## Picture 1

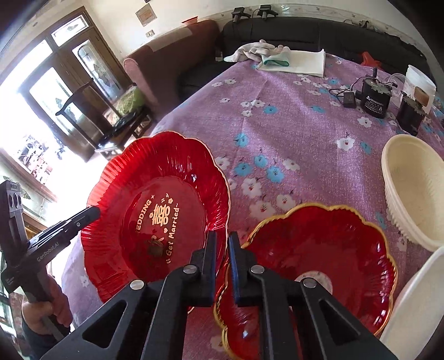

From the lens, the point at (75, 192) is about one hundred eighty-two centimetres away.
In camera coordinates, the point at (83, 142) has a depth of two hundred five centimetres.
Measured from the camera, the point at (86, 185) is one hundred seventy-nine centimetres away.
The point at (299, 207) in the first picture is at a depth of fourteen centimetres.
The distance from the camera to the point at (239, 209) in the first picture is eighteen centimetres.
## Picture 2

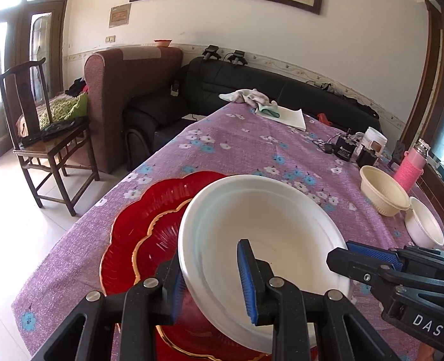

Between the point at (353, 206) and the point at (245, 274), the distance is thirty-one centimetres.
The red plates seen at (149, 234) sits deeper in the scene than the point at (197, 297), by eight centimetres.
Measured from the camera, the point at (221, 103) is one hundred forty-seven centimetres away.
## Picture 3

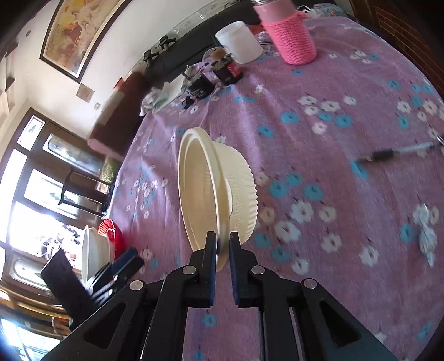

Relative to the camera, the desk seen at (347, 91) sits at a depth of seventeen centimetres.
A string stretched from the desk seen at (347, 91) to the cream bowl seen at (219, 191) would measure twenty-four centimetres.
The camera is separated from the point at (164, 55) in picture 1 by ninety centimetres.
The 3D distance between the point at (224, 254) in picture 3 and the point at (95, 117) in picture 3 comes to three hundred sixteen centimetres.
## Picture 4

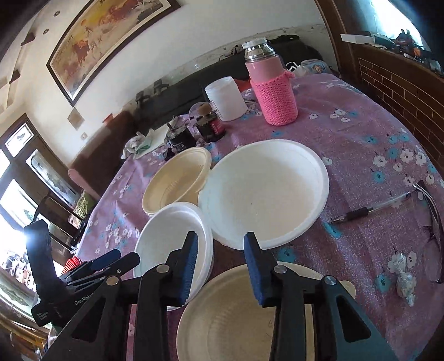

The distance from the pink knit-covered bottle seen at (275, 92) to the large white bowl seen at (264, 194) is twenty centimetres.
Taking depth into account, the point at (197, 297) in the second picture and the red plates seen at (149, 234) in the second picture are nine centimetres apart.
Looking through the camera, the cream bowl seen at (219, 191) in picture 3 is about twelve centimetres away.
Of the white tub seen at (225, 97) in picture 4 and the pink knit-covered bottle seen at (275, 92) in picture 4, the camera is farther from the white tub.
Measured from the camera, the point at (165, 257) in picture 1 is seventeen centimetres away.
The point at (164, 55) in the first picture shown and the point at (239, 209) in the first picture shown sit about one hundred thirty centimetres from each other.
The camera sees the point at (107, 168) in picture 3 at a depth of one hundred seventy-nine centimetres.
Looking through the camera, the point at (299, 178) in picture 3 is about eighteen centimetres away.
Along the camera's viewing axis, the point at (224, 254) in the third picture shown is twelve centimetres out.
